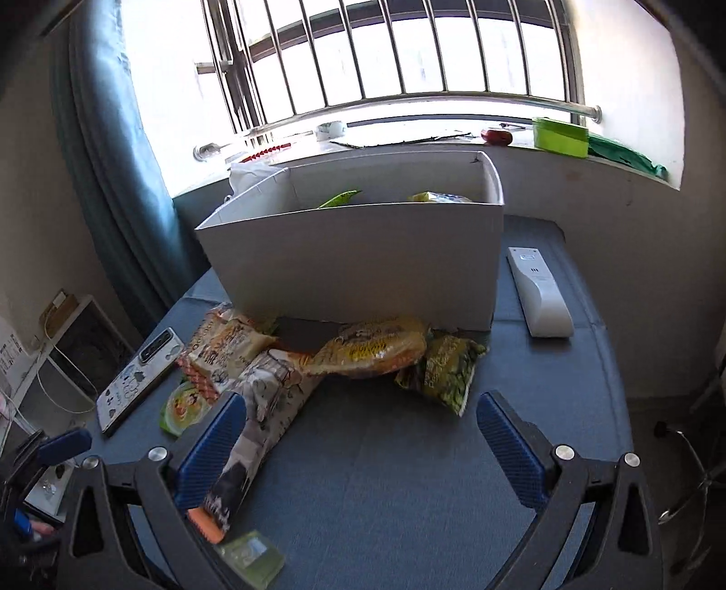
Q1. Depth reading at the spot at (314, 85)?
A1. 68.6 cm

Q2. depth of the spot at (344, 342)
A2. 20.2 cm

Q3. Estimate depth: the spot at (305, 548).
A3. 13.0 cm

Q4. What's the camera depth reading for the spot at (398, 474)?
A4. 16.2 cm

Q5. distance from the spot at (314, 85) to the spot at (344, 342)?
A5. 92.7 cm

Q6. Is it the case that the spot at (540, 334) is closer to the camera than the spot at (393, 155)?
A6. yes

